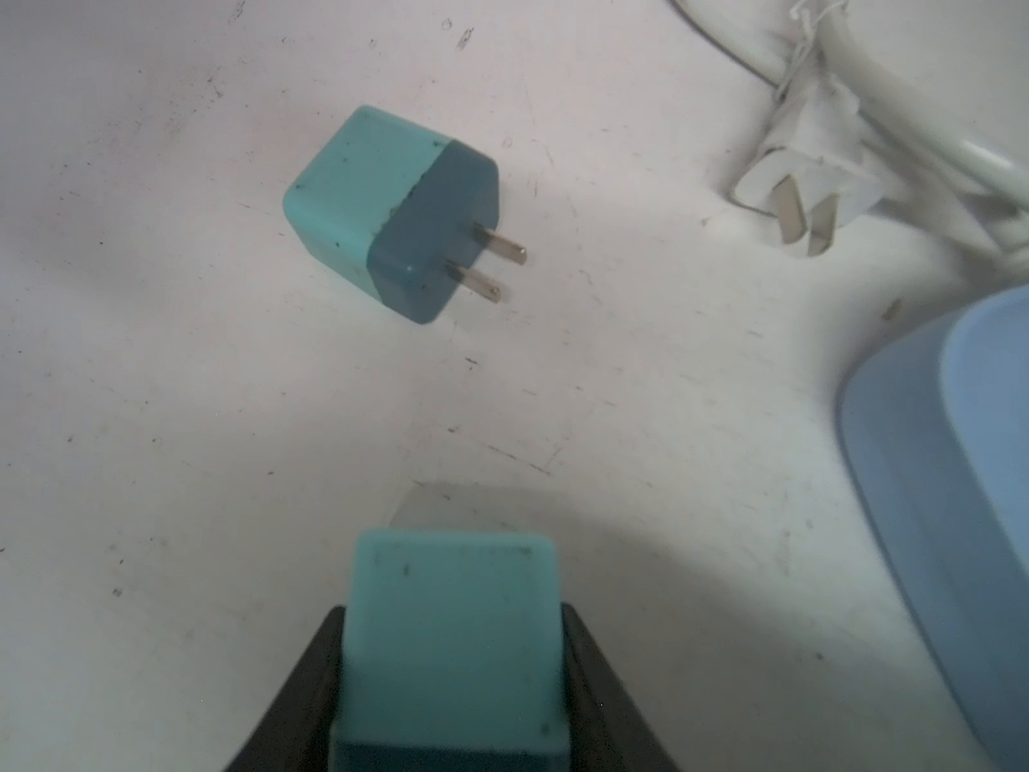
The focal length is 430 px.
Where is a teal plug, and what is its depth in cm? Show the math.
Location: (390, 204)
Endpoints: (319, 153), (476, 258)
Size in the image = √((476 − 319)² + (258 − 153)²) = 189 px
Real size ≈ 4.9 cm
Distance from the camera = focal length × real size ÷ size in the image = 430 × 4.9 ÷ 189 = 11.1 cm
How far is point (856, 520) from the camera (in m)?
0.10
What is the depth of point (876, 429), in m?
0.09
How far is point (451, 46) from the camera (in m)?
0.16
